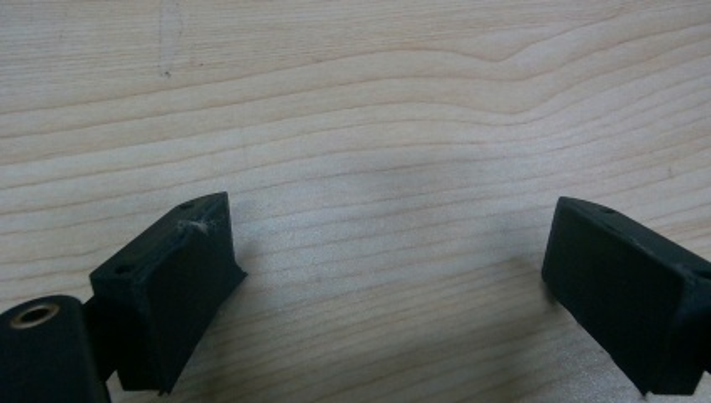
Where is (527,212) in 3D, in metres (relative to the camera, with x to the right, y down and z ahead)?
(0.054, 0.004, 0.113)

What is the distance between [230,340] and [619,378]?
102 millimetres

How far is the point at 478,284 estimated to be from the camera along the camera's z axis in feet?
0.338

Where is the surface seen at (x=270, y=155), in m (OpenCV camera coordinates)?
(-0.027, -0.015, 0.120)

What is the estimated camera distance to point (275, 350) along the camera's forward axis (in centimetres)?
9.5

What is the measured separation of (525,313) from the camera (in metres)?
0.100

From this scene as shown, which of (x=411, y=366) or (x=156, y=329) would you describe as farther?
(x=411, y=366)

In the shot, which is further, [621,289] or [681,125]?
[681,125]

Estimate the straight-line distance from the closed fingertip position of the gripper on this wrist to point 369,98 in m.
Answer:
0.048

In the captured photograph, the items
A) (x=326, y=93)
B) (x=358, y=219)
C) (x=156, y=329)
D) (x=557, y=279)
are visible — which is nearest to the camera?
(x=156, y=329)

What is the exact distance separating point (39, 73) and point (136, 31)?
0.037 metres

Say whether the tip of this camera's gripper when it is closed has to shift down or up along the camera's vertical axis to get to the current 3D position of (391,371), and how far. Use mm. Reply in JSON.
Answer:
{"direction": "down", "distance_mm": 37}

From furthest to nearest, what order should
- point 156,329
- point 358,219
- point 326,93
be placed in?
point 326,93 > point 358,219 > point 156,329

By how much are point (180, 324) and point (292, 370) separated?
36mm

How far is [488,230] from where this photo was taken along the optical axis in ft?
0.362

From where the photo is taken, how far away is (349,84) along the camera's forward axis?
13.4 centimetres

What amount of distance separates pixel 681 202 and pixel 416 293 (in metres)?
0.093

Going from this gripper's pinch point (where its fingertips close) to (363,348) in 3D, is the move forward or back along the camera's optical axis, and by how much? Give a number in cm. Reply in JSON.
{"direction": "back", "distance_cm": 1.7}

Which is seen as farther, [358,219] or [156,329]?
[358,219]

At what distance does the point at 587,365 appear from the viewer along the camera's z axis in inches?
3.73

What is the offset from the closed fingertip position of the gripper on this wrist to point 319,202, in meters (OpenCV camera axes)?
(-0.021, -0.006, 0.001)

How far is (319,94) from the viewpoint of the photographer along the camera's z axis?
13.2 centimetres

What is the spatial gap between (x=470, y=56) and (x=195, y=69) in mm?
105

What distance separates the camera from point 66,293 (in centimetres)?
9.9

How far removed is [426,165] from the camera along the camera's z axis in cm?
12.0

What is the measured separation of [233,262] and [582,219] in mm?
86

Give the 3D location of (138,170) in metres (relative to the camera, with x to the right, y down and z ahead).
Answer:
(-0.069, -0.010, 0.116)
